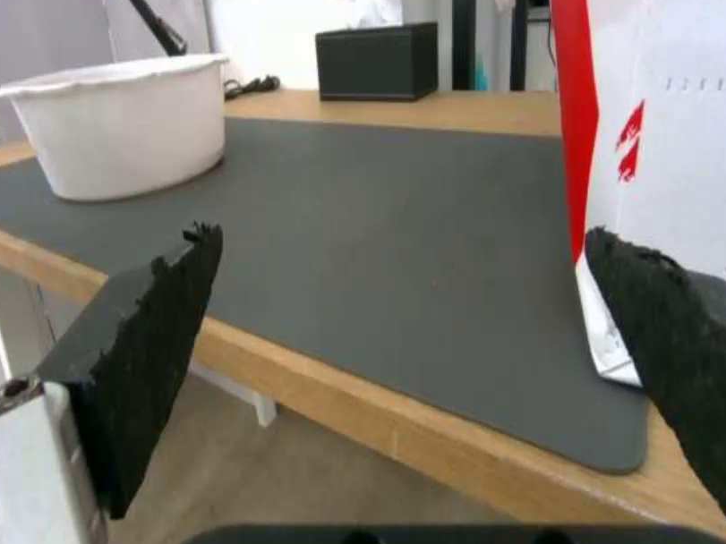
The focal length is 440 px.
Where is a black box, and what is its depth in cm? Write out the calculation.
Pixel: (371, 63)
Edge pixels: (317, 69), (437, 60)
Size in the image = sqrt((437 - 317)**2 + (69 - 60)**2) = 120 px
True size ~ 22.7 cm
Depth = focal length * true size / size in the image = 440 * 22.7 / 120 = 83.2 cm
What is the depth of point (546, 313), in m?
0.265
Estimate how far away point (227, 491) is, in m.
1.185
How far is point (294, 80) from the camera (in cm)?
104.9
